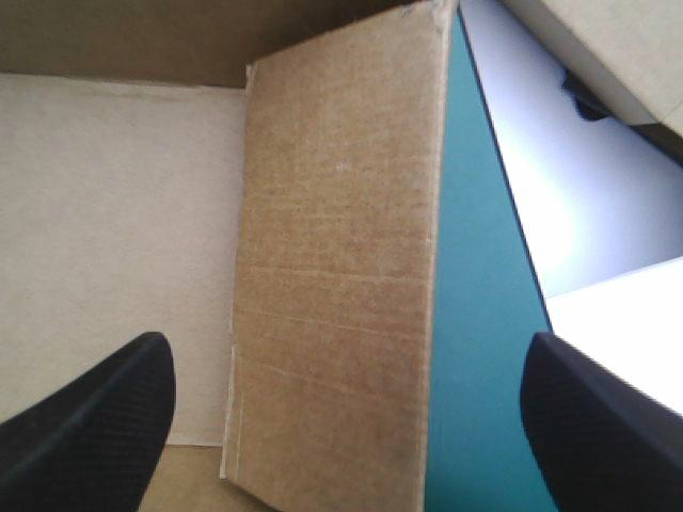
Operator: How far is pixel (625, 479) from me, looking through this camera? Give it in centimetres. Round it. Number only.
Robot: 8
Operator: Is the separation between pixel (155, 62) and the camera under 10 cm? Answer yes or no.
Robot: no
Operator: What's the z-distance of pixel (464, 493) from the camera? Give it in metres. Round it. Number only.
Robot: 0.26
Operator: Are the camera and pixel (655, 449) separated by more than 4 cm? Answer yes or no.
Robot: yes
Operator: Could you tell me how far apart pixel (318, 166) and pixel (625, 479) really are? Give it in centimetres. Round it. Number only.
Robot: 14
